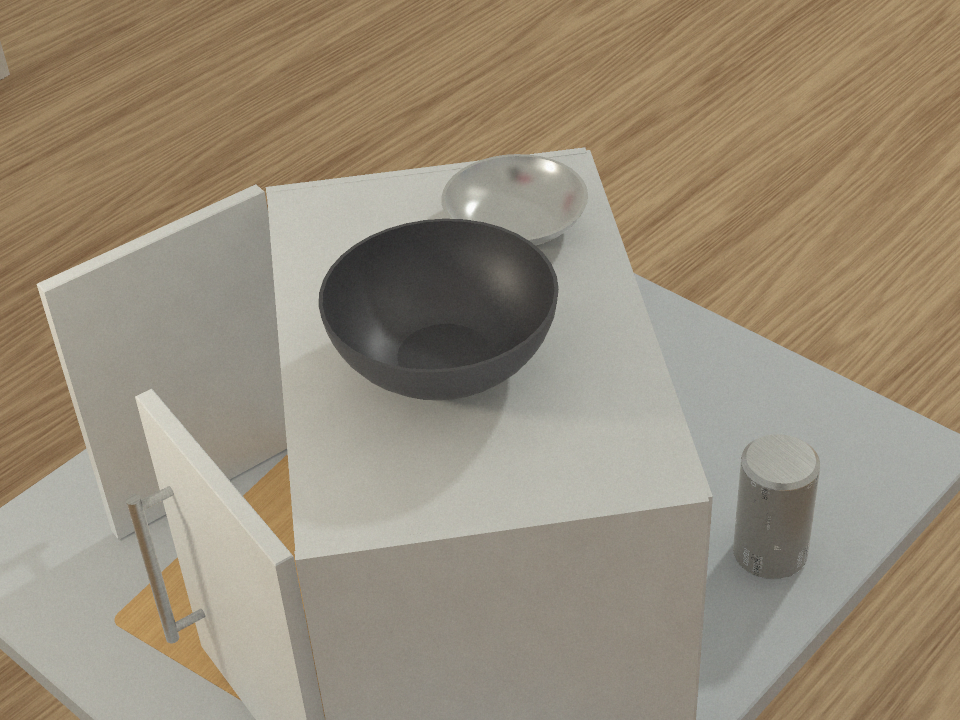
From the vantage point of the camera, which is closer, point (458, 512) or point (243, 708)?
point (458, 512)

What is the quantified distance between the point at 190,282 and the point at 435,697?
16.80 inches

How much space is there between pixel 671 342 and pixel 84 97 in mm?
1893

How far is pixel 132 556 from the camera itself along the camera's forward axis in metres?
1.45

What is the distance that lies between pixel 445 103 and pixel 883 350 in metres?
1.04

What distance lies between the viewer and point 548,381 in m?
1.15

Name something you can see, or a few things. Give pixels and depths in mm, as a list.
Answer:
- can [775, 506]: 1323 mm

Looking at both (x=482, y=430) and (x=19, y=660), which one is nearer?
(x=482, y=430)

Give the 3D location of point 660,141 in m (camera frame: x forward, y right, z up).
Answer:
(2.950, 0.338, 0.409)

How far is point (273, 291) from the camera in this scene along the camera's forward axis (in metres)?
1.42

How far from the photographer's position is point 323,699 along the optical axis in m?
1.14

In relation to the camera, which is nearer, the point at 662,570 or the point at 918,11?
the point at 662,570

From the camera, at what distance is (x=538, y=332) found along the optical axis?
3.591ft

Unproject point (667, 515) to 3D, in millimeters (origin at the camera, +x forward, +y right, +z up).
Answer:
(1060, 126, -105)

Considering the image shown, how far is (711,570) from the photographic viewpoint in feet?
4.59

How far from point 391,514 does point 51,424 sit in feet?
4.99

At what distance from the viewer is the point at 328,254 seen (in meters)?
1.28

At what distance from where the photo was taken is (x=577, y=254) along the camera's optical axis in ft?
4.14
